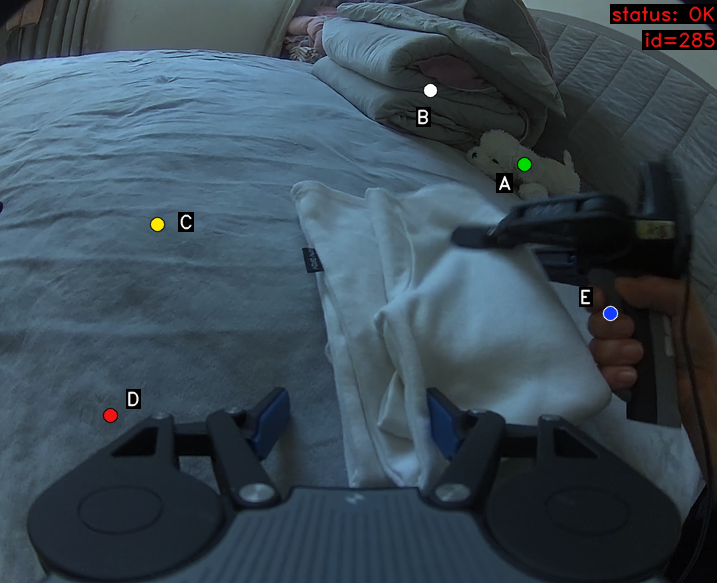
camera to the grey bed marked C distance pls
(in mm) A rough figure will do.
208mm
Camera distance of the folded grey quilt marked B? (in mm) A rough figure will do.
597mm
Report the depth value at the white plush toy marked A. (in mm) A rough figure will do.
565mm
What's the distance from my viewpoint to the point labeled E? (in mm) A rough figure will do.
174mm
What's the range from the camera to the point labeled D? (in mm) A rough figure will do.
117mm
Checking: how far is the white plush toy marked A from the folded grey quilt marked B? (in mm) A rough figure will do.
259mm
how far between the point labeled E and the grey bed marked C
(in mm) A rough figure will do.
320mm
